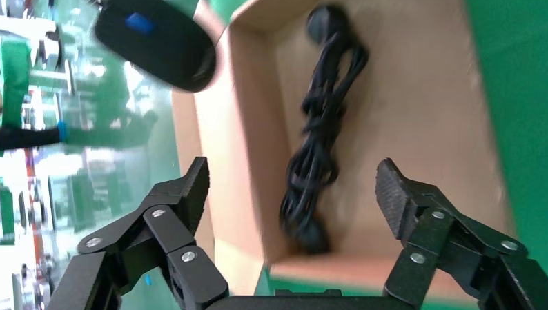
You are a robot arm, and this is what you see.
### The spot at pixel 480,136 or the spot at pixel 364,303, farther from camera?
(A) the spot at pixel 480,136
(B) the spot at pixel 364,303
A

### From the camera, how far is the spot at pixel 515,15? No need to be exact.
7 inches

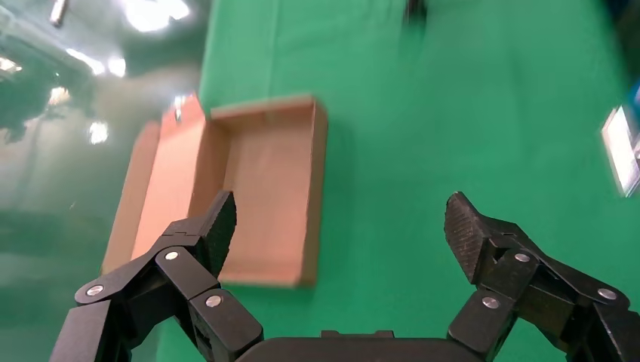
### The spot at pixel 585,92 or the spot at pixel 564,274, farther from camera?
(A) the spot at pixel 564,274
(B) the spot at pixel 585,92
B

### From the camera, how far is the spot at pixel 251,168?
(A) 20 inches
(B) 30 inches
A

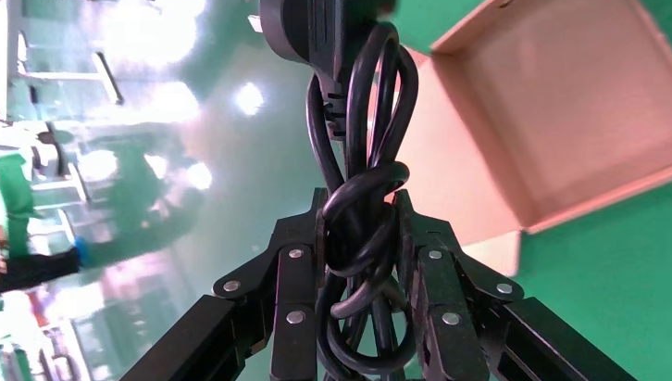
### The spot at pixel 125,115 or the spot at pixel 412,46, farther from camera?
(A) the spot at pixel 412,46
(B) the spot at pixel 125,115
B

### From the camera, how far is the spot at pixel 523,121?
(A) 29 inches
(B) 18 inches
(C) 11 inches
B

